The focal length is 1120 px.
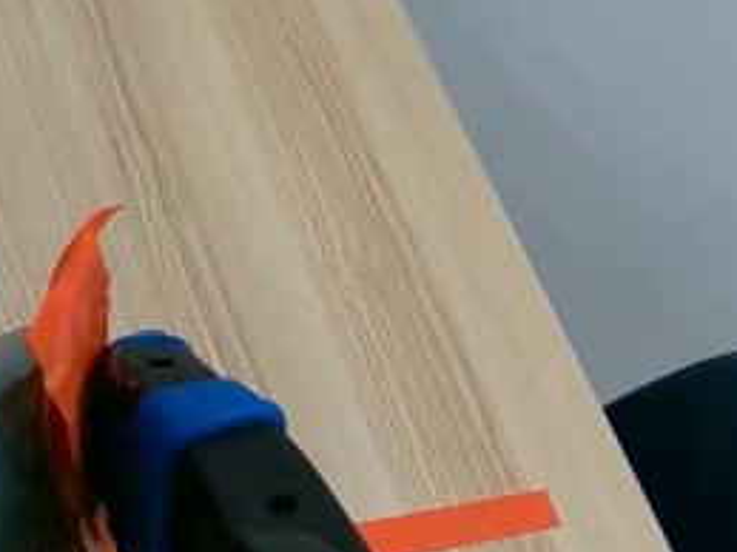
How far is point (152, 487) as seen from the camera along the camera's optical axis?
0.333 ft

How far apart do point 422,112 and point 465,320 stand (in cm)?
14.0

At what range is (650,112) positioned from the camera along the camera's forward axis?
40.35 inches

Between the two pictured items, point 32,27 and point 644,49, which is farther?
point 644,49

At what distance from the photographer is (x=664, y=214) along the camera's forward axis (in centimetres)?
110.2

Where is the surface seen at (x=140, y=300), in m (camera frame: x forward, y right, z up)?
(0.498, -0.103, -0.011)

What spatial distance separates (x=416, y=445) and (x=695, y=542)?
0.194 metres

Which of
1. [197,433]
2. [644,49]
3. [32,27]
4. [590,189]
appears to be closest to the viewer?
[197,433]

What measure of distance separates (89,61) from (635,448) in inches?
14.42

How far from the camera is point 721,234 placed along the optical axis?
43.52 inches

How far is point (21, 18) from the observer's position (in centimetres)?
55.8

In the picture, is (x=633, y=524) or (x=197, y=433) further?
(x=633, y=524)

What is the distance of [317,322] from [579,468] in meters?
0.151

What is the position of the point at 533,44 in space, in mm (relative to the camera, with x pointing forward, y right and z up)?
(999, 137, 197)

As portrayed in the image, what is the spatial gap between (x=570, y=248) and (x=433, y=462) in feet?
2.174

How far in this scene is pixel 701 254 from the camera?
112.8cm

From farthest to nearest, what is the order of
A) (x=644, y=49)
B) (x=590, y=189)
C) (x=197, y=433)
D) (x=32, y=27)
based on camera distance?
(x=590, y=189) → (x=644, y=49) → (x=32, y=27) → (x=197, y=433)

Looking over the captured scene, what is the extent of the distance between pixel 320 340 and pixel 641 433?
21.6 centimetres

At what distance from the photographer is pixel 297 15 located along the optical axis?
0.658 m

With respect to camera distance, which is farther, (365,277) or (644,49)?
(644,49)

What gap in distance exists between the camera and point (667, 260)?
1.141 m

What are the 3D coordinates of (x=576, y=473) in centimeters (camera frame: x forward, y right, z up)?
(56.6, 10.1, -9.9)

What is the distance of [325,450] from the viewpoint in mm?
501
